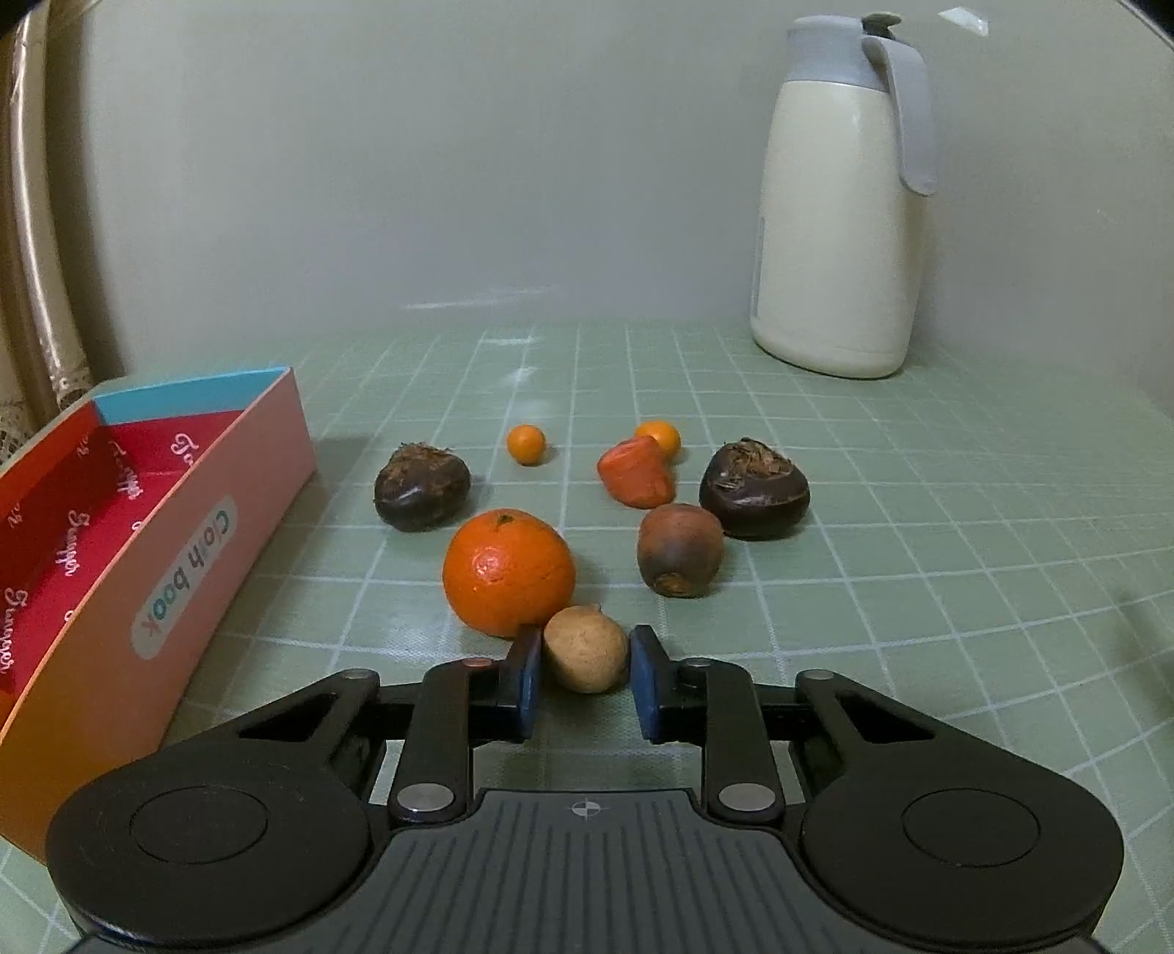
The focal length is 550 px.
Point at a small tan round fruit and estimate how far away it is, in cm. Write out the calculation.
Location: (585, 648)
Edge pixels: (576, 605), (600, 693)
Size in the image = √((600 − 576)² + (693 − 605)²) = 91 px
Actual size ≈ 2.5 cm
Depth = focal length × actual size / size in the image = 550 × 2.5 / 91 = 15.1 cm
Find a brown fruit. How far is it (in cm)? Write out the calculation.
Location: (679, 549)
Edge pixels: (680, 503), (680, 597)
Size in the image = 597 − 503 = 94 px
Actual size ≈ 3.2 cm
Depth = focal length × actual size / size in the image = 550 × 3.2 / 94 = 18.7 cm
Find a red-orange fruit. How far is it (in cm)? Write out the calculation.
Location: (635, 472)
Edge pixels: (605, 489), (664, 463)
Size in the image = √((664 − 605)² + (489 − 463)²) = 64 px
Actual size ≈ 2.7 cm
Depth = focal length × actual size / size in the image = 550 × 2.7 / 64 = 23.2 cm
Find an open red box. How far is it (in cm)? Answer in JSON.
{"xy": [177, 544], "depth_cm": 14.8}
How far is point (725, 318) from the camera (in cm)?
45.8
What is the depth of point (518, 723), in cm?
9.6
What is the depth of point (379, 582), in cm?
19.6
